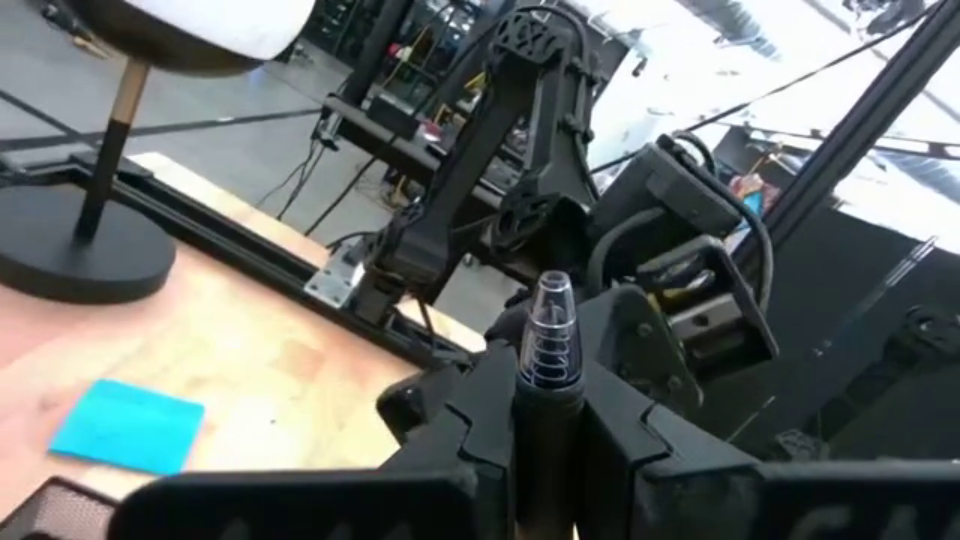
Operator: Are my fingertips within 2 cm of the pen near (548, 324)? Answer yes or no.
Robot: no
